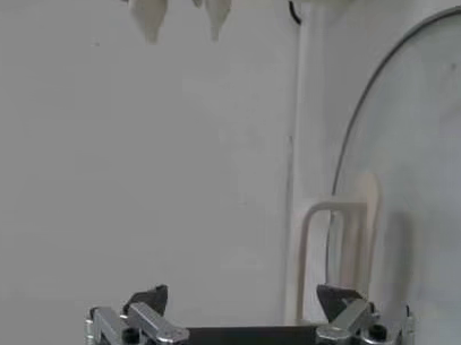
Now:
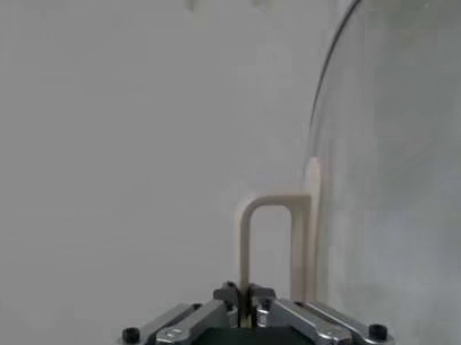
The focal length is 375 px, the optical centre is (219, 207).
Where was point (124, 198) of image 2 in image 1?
[106, 210]
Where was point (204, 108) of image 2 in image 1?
[186, 126]
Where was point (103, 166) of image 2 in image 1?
[87, 179]
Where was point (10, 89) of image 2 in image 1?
[0, 103]
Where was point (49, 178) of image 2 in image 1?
[34, 188]
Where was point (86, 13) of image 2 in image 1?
[77, 33]
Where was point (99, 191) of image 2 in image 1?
[82, 203]
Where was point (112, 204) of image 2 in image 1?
[95, 215]
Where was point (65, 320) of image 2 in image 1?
[43, 329]
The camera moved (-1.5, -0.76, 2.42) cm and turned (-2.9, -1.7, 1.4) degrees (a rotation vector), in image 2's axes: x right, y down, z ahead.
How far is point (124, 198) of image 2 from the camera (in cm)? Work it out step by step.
Same point in image 1: (106, 210)
Lens distortion: small
Corrected for the turn = (106, 210) rotated by (2.9, 1.7, -1.4) degrees = (118, 194)
Disparity in x = 118 − 124 = -6 px, too small to triangulate
Depth ≈ 58.4 cm
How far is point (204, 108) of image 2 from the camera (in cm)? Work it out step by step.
Same point in image 1: (186, 126)
Lens distortion: small
Corrected for the turn = (186, 126) rotated by (2.9, 1.7, -1.4) degrees = (195, 107)
Disparity in x = 195 − 204 = -9 px, too small to triangulate
Depth ≈ 56.7 cm
